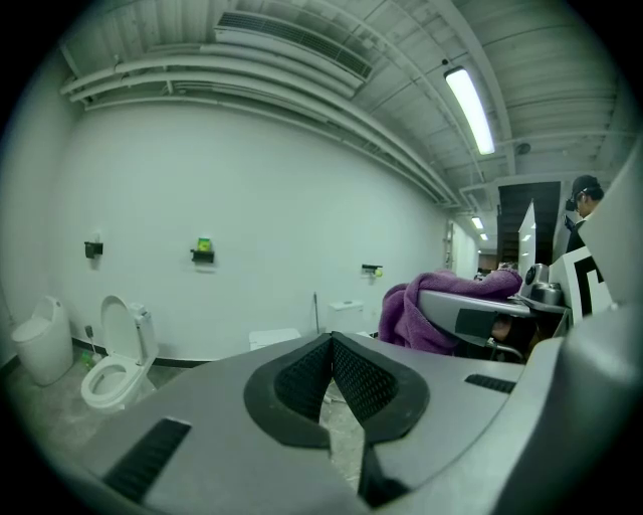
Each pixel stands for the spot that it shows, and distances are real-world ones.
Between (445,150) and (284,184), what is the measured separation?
7.670 feet

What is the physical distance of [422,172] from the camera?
1847 mm

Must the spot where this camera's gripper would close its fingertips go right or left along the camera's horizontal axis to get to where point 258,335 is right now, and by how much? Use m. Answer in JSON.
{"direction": "left", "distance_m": 0.528}

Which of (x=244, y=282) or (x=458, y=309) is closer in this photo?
(x=458, y=309)

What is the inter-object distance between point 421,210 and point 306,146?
7.426ft

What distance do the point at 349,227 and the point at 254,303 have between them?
1.253 meters

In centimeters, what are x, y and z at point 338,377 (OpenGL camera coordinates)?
(0.8, -8.4, -9.1)

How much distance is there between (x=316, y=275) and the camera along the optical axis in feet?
5.115

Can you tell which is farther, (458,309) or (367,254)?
(367,254)

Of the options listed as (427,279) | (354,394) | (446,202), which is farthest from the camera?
(446,202)

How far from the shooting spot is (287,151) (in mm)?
1272

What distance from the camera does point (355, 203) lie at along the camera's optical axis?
1.711m

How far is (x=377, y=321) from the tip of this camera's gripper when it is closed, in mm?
2342

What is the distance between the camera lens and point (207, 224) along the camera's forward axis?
102.9 centimetres

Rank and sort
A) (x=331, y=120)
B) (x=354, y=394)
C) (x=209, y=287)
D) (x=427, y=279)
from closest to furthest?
(x=354, y=394), (x=427, y=279), (x=209, y=287), (x=331, y=120)

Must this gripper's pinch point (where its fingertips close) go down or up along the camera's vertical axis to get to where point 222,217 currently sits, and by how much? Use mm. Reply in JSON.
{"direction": "up", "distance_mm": 385}

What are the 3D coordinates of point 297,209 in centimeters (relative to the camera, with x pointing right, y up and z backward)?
(-27.0, 46.2, -139.2)

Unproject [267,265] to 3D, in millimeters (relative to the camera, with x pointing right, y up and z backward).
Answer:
(-523, -60, -1306)

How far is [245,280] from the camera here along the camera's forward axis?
4.015ft

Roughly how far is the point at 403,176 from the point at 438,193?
3.221 ft

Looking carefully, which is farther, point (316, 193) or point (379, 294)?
point (379, 294)

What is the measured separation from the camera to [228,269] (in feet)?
3.763

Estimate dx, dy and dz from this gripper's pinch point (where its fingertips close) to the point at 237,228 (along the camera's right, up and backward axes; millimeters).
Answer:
(-748, 300, -1044)

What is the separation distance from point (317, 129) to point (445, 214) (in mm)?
3548

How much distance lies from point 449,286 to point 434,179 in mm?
2849

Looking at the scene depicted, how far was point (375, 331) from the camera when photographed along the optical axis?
84.42 inches

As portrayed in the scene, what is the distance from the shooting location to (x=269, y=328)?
1.366m
